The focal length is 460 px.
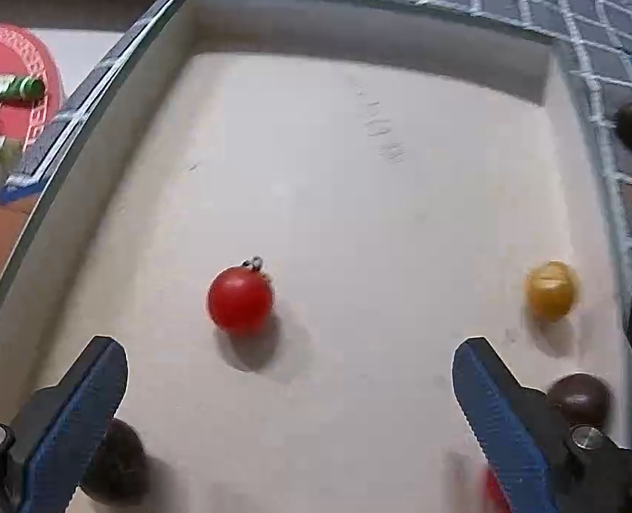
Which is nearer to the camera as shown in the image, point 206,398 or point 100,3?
point 206,398

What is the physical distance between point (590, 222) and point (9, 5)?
5.893 feet

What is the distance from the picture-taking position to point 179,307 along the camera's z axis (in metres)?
0.16

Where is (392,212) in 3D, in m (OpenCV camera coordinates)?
(0.031, -0.017, 0.184)

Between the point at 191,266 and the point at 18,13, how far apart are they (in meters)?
1.61

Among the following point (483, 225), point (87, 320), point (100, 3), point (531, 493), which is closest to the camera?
point (531, 493)

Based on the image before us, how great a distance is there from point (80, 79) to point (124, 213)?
108.3cm

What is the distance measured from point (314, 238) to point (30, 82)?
51.0 centimetres

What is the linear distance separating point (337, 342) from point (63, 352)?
0.10m

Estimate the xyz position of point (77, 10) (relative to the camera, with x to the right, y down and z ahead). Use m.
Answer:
(-0.737, -0.752, 1.135)

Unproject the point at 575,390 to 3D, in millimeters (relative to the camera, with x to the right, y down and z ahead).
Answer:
(84, 45, 128)

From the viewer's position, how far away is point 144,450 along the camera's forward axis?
125 mm

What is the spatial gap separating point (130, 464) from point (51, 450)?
54 millimetres

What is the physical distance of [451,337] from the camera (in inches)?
6.26

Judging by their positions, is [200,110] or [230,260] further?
[200,110]

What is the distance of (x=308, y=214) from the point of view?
18.2 centimetres

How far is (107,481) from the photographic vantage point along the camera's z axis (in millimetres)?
110

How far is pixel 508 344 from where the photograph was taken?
15.8 centimetres

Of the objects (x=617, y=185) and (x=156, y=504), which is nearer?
(x=156, y=504)

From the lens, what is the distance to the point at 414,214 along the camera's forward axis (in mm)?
184

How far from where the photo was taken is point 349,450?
0.14 meters

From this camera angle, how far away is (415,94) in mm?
219

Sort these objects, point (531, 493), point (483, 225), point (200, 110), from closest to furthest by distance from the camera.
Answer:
point (531, 493)
point (483, 225)
point (200, 110)
